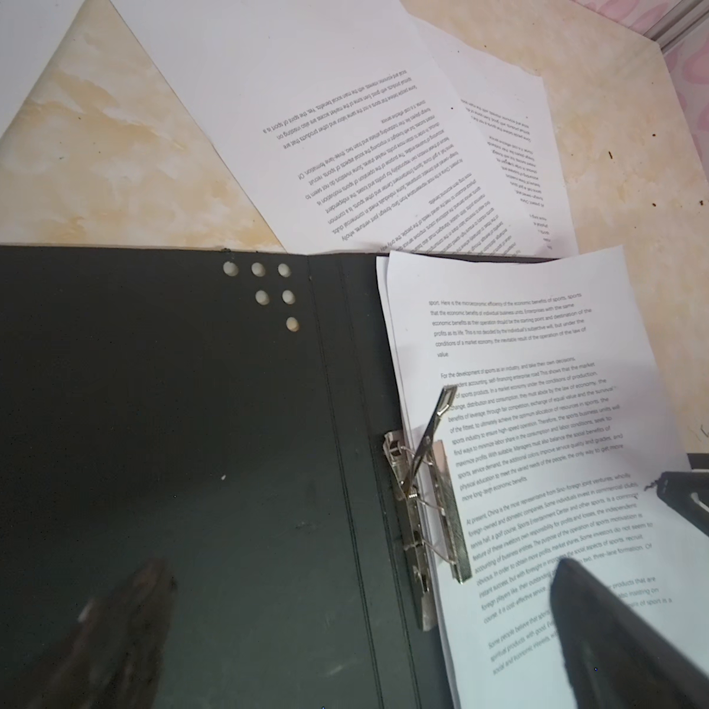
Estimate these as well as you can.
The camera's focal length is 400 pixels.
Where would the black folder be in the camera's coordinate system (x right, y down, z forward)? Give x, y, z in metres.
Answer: (-0.117, 0.024, 0.167)
